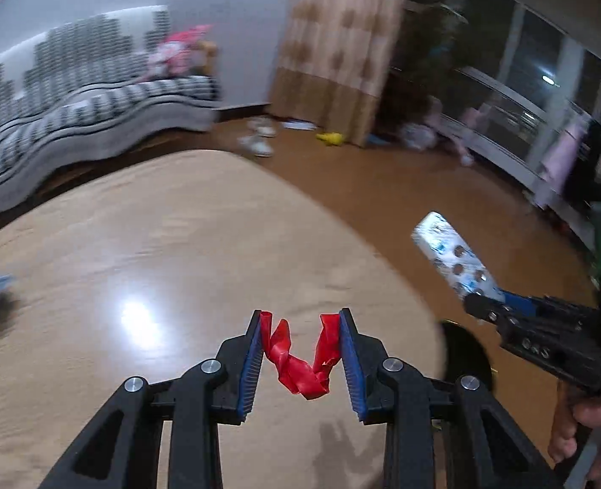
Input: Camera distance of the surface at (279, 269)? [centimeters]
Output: About 27 centimeters from the camera.
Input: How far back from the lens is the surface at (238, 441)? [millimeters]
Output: I'd say 143 millimeters.
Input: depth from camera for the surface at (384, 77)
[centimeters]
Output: Depth: 144 centimeters.
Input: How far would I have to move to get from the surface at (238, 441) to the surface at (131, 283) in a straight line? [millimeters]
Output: About 179 millimeters, straight-line.
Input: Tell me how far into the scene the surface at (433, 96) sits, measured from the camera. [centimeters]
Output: The camera is 195 centimeters from the surface at (433, 96).
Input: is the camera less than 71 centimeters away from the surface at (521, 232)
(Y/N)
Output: N
